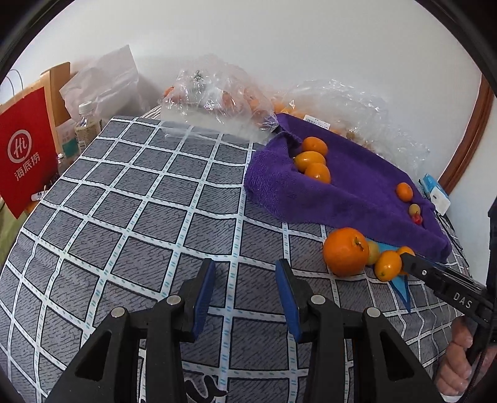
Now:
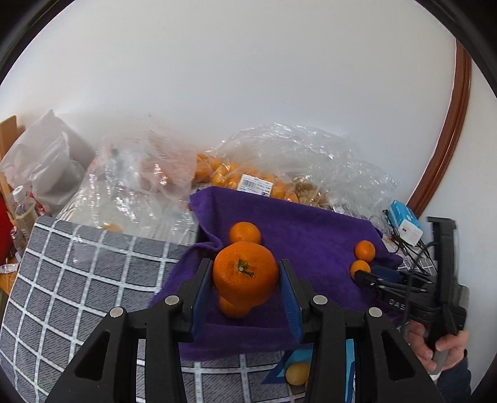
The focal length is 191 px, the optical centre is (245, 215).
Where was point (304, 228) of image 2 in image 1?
[355, 162]
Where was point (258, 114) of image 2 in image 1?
[316, 73]
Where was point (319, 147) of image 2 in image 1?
[368, 101]
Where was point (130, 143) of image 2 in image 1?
[215, 72]
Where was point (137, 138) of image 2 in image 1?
[220, 70]
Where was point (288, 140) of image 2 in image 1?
[343, 95]
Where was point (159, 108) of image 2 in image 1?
[230, 58]
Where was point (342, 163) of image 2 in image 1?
[384, 124]
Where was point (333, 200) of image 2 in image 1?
[377, 149]
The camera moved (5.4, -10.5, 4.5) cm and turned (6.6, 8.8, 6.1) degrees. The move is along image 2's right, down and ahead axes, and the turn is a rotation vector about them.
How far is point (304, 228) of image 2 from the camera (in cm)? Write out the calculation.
In image 1: (355, 162)
Lens distortion: too large to triangulate
Depth by eye: about 31.4 cm
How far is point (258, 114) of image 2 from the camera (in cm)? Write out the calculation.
In image 1: (316, 73)
Lens distortion: too large to triangulate
Depth by eye: about 36.1 cm
